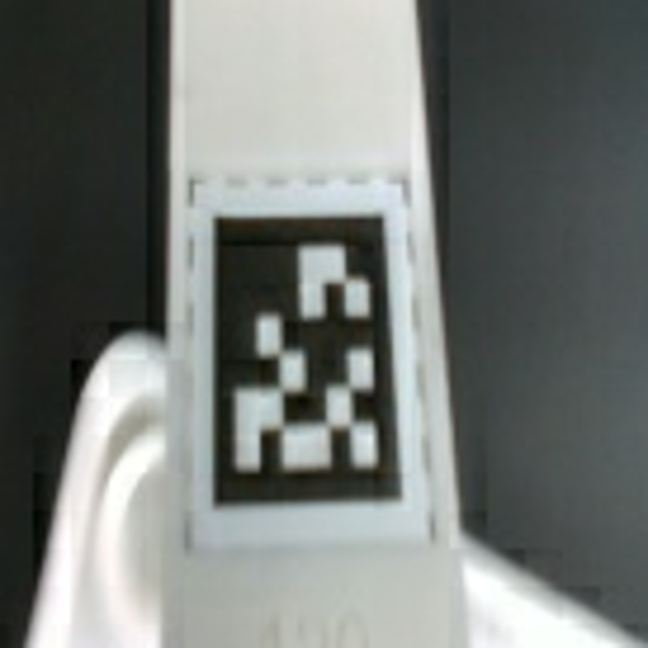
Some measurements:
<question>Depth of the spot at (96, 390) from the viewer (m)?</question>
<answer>0.188 m.</answer>
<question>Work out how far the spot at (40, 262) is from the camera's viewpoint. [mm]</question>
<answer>208 mm.</answer>
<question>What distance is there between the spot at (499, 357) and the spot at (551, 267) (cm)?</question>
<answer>2.3 cm.</answer>
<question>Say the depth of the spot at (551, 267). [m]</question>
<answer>0.234 m.</answer>
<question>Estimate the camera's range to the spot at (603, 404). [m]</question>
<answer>0.236 m.</answer>
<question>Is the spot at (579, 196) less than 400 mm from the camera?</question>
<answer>Yes.</answer>
